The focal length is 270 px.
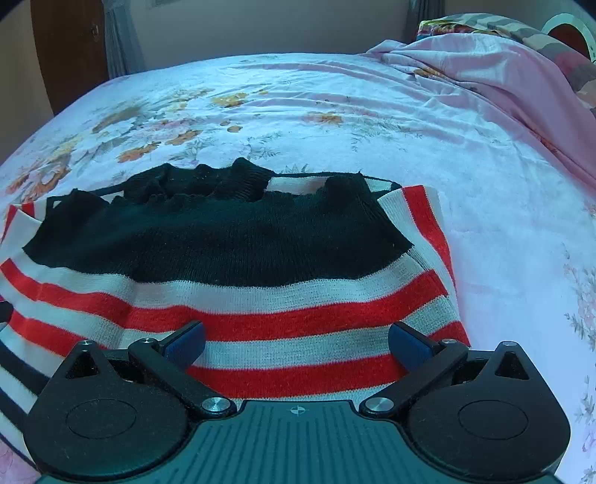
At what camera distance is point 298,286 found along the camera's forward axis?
16.7 centimetres

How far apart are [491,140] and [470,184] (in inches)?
7.31

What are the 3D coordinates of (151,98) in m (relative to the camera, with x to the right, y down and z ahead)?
(-0.344, -0.379, 0.518)

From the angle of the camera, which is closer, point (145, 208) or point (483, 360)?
point (483, 360)

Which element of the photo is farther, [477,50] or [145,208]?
[477,50]

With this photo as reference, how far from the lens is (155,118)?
1.333 ft

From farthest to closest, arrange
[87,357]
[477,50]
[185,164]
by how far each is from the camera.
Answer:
[477,50] → [185,164] → [87,357]

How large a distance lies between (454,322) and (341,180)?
14.7cm

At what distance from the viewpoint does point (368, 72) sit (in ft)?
1.892

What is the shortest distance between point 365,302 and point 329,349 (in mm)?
36

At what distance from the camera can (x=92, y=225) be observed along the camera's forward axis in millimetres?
211

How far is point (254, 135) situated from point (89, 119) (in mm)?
548

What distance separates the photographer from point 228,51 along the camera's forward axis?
1.331 m

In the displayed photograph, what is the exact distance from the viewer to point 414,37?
111.2 centimetres

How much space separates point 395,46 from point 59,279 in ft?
3.187

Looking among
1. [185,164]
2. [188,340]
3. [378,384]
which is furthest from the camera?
[185,164]

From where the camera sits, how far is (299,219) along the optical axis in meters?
0.208

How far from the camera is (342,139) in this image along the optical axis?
313 mm

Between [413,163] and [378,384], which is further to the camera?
[413,163]

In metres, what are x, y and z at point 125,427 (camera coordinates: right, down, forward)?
(-0.036, 0.036, 0.042)

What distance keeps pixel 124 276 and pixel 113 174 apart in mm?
208

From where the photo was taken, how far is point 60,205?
0.221 metres

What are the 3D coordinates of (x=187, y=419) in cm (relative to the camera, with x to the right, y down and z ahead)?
(-2.4, 3.6, 5.0)
